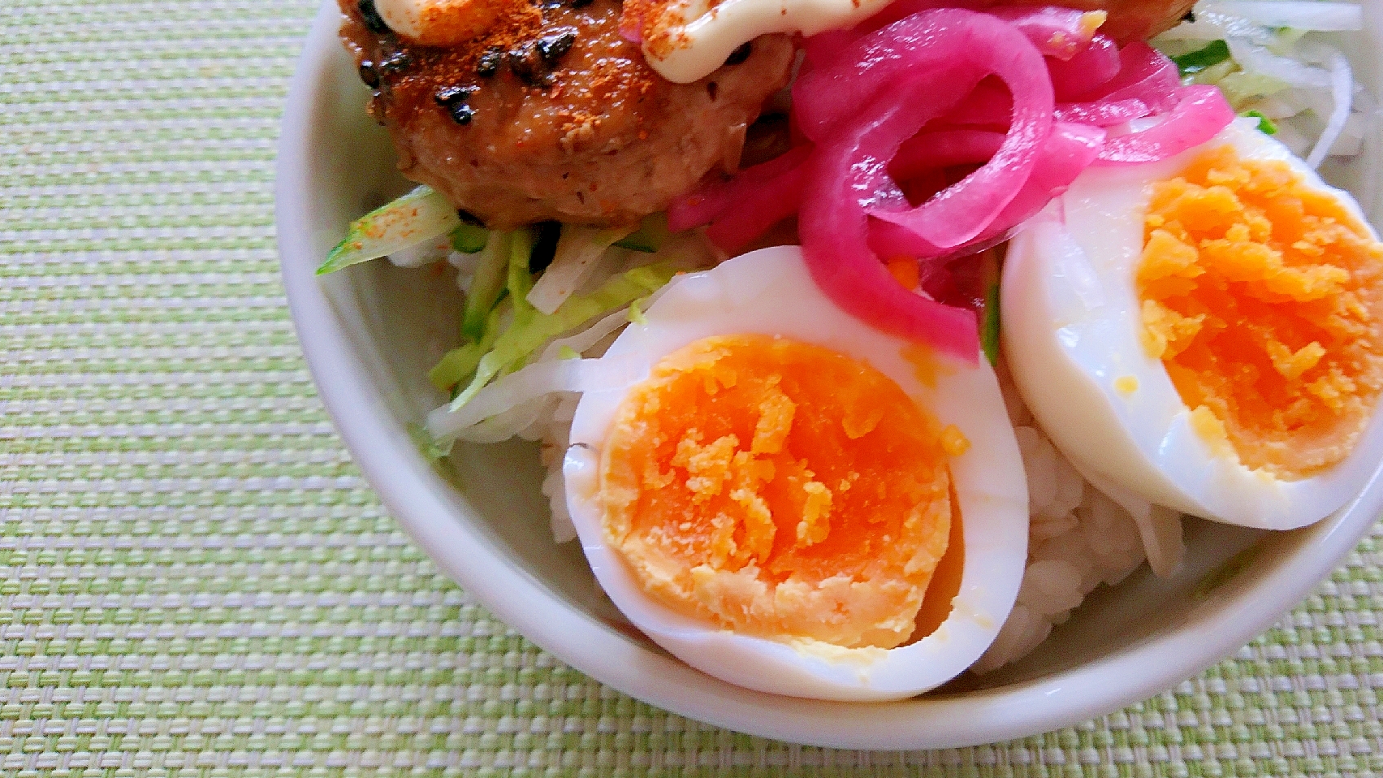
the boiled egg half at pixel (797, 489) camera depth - 5.5 in
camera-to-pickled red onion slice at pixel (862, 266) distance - 5.7 in
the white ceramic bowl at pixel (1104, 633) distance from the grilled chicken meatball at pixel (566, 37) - 3.6 in
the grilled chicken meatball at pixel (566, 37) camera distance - 5.8 in
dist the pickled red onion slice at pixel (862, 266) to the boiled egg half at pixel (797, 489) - 1.0 in
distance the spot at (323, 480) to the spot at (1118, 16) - 4.7 in
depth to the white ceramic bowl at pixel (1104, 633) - 6.1 in
